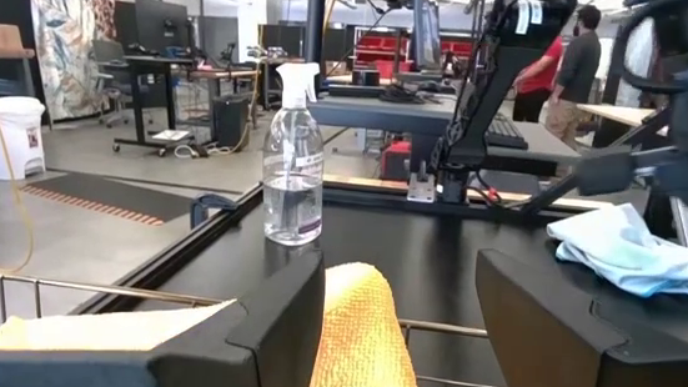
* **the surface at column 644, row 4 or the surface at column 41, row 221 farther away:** the surface at column 41, row 221
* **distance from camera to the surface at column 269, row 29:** 5.16 meters
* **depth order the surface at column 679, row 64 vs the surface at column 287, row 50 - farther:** the surface at column 287, row 50
